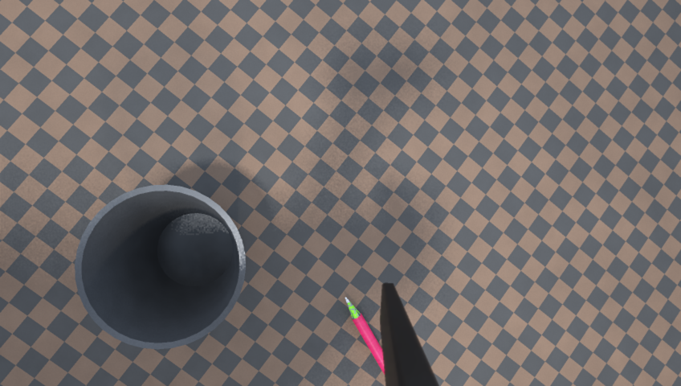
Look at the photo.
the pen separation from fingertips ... 0.221 metres
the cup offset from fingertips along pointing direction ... 0.158 metres
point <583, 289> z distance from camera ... 0.352 metres
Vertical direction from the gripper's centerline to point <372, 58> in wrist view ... Up
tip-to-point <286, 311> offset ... Right by 0.003 metres, down by 0.133 metres, forward by 0.159 metres
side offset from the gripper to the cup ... Left by 0.081 metres
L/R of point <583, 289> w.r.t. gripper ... Right
